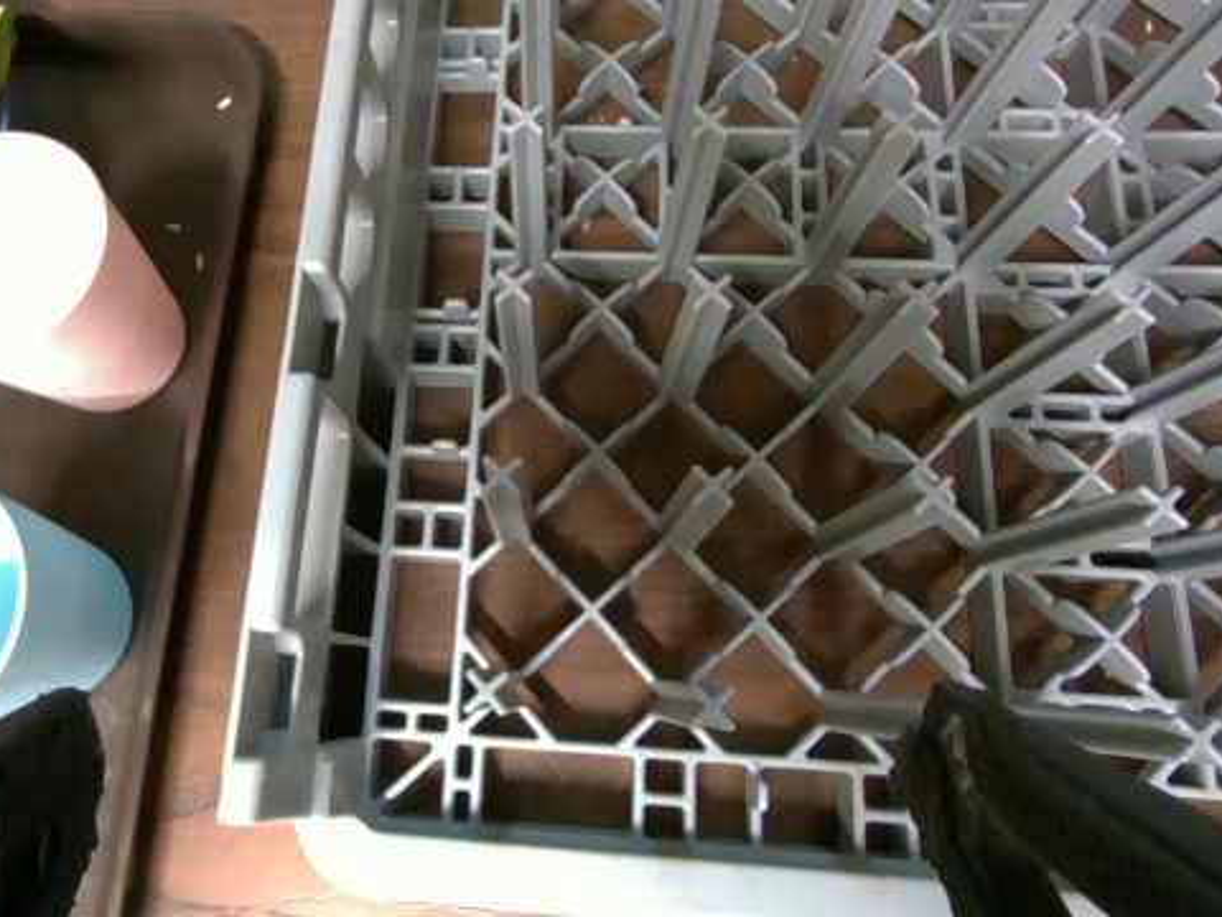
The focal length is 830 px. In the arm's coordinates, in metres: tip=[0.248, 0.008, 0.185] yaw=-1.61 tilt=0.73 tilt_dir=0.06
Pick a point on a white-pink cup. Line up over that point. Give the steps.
White-pink cup: pixel (16, 284)
Going straight down, the gripper lands at: (539, 729)
Offset right in the image ≈ -0.170 m
Offset up in the image ≈ 0.137 m
Image right, in the arm's axes = (cos(yaw), sin(yaw)) = (cos(-1.61), sin(-1.61)) = (-0.039, -0.999)
Image up, in the arm's axes = (-sin(yaw), cos(yaw)) = (0.999, -0.039)
Move = offset right × image right + offset up × image up = -0.170 × (-0.039, -0.999) + 0.137 × (0.999, -0.039) = (0.143, 0.164) m
New position = tip + move = (0.248, 0.008) + (0.143, 0.164) = (0.391, 0.172) m
Length of the move = √(0.143² + 0.164²) = 0.218 m
Lined up to begin with (within 0.02 m)? 0.218 ≥ 0.02, so no
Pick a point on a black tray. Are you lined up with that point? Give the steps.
Black tray: pixel (123, 77)
Going straight down, the gripper lands at: (539, 729)
Offset right in the image ≈ -0.183 m
Offset up in the image ≈ 0.272 m
Image right, in the arm's axes = (cos(yaw), sin(yaw)) = (cos(-1.61), sin(-1.61)) = (-0.039, -0.999)
Image up, in the arm's axes = (-sin(yaw), cos(yaw)) = (0.999, -0.039)
Move = offset right × image right + offset up × image up = -0.183 × (-0.039, -0.999) + 0.272 × (0.999, -0.039) = (0.279, 0.172) m
New position = tip + move = (0.248, 0.008) + (0.279, 0.172) = (0.527, 0.180) m
Length of the move = √(0.279² + 0.172²) = 0.328 m
Lined up (within 0.02 m)? 0.328 ≥ 0.02, so no
